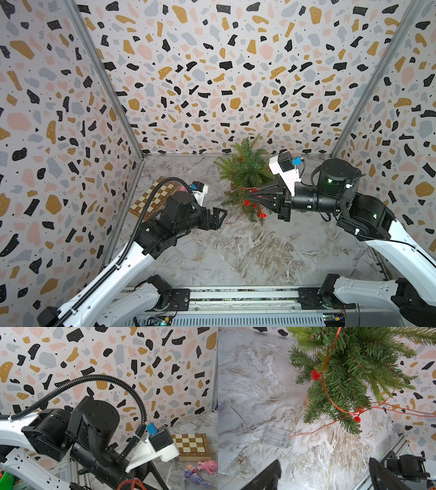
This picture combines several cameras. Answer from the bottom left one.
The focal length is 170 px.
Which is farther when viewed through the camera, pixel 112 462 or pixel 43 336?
pixel 43 336

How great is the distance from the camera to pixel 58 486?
0.47 meters

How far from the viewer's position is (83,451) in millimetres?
290

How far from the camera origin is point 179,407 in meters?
0.85

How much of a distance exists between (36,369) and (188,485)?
66.9cm

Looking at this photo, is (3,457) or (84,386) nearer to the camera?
(3,457)

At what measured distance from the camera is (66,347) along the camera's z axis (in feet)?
2.10

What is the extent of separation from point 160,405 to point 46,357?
0.54 m

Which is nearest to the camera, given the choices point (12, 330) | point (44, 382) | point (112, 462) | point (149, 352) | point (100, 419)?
point (100, 419)

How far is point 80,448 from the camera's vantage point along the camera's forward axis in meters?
0.29

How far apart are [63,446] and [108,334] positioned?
0.49m

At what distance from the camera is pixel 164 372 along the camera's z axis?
2.498 ft

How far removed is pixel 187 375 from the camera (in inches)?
31.03

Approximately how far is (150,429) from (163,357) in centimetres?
54.0

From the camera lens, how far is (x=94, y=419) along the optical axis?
242 mm

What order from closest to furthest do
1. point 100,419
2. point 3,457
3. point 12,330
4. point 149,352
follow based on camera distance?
1. point 100,419
2. point 3,457
3. point 12,330
4. point 149,352

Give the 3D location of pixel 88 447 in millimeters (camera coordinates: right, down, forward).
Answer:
(-34, 61, 270)

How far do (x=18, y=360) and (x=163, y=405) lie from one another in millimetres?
639

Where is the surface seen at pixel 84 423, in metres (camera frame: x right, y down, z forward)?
(-0.036, 0.023, 0.251)

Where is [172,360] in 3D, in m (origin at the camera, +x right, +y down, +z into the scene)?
(0.276, -0.192, 0.746)

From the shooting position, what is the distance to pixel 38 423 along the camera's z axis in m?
0.31

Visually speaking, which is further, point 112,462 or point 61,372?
point 61,372

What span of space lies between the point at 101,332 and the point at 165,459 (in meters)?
0.52
